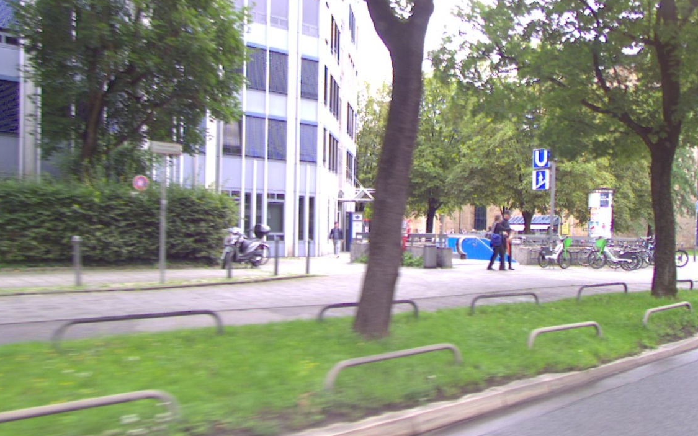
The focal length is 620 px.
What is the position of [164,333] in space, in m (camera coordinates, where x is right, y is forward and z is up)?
(-2.10, 6.91, -1.27)

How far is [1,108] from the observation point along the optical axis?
2733 centimetres

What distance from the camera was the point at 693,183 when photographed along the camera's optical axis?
192ft

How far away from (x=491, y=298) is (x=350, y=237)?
27.9 m

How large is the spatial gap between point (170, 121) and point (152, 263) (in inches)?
253

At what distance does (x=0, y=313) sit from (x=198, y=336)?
9.95 ft

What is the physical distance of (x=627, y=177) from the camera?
4524cm

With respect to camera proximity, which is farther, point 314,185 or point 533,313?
point 314,185

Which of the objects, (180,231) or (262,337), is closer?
(262,337)

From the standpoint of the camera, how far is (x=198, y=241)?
17.8m

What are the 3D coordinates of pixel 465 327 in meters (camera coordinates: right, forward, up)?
(1.66, 8.79, -1.50)

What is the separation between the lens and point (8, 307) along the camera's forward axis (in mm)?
8554

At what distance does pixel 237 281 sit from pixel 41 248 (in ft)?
20.2

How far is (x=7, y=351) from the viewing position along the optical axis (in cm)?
586

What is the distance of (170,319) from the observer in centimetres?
825

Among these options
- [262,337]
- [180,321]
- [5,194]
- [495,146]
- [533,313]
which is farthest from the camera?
[495,146]

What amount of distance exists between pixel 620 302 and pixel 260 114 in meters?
20.6

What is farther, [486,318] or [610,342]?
[486,318]

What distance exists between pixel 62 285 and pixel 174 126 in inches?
556

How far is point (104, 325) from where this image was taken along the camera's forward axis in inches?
305

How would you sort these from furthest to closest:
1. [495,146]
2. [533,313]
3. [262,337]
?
[495,146]
[533,313]
[262,337]

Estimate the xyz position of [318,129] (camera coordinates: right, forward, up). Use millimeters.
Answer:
(-1513, 30957, 4222)

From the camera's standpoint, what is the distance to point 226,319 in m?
8.58
